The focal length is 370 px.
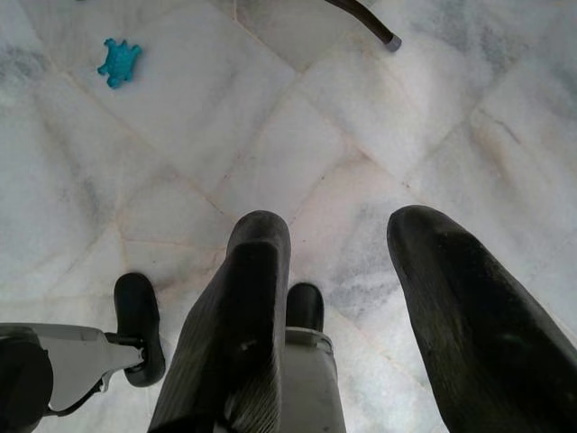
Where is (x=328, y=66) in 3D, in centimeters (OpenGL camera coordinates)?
(6.9, 26.8, -67.0)

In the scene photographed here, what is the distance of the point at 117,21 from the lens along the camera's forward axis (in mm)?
686

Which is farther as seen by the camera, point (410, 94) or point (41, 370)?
point (410, 94)

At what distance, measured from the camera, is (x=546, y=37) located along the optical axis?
26.29 inches

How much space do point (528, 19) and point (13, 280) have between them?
105.9cm

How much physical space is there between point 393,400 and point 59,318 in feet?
1.991

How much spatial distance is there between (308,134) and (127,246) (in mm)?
385

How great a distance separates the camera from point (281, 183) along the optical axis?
0.655 m

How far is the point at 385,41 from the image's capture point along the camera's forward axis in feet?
2.116

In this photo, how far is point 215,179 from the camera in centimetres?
65.9

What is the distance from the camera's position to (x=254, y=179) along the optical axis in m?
0.657

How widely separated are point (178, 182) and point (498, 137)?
58.2 cm

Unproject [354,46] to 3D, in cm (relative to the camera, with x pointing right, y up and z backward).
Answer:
(11.8, 30.6, -67.2)

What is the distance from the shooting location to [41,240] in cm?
66.0

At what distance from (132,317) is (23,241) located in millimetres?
263

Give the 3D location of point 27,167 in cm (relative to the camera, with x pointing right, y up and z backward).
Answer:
(-49.0, 8.3, -67.0)

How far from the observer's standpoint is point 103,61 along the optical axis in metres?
0.678

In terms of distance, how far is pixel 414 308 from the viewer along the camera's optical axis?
0.274 feet

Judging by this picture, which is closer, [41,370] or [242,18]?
[41,370]

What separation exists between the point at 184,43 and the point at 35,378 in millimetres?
587
